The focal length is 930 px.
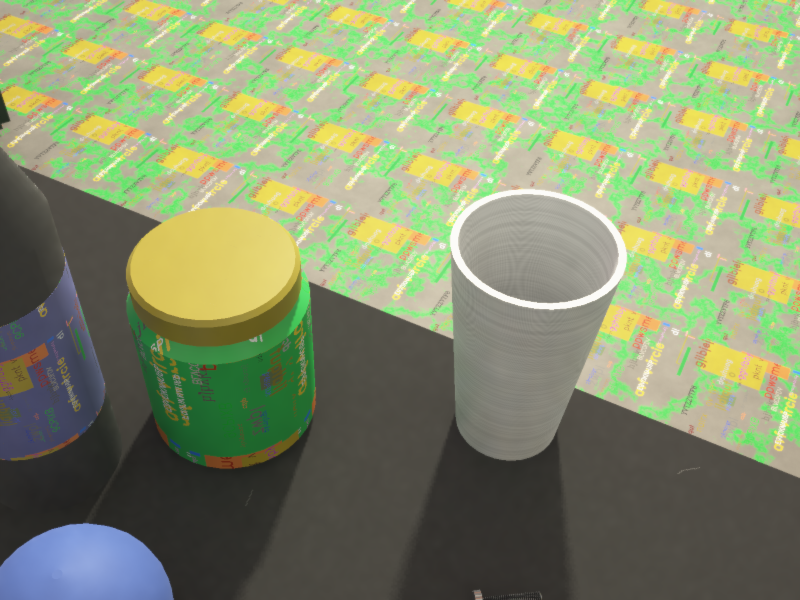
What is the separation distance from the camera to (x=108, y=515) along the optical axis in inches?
15.83

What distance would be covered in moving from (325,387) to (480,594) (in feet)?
0.428

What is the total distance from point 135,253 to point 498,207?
0.149m

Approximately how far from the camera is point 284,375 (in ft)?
1.269

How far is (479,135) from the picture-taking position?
1906 mm

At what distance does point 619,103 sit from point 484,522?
1.733 metres

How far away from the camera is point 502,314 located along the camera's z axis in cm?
34.9

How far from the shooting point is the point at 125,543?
0.332 meters

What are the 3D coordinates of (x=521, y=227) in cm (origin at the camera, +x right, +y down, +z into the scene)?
(5.2, -3.1, 39.7)

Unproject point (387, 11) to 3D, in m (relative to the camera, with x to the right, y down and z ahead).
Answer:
(-0.030, -0.692, 2.242)

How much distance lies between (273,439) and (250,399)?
0.034m

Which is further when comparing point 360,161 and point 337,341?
point 360,161

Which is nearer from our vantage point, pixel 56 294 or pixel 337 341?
pixel 56 294

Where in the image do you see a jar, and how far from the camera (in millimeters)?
(223,335), 356 millimeters

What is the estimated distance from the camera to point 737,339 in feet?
5.041

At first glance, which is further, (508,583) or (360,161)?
(360,161)

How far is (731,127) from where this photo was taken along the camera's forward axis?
1953 mm

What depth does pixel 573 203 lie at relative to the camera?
383 mm
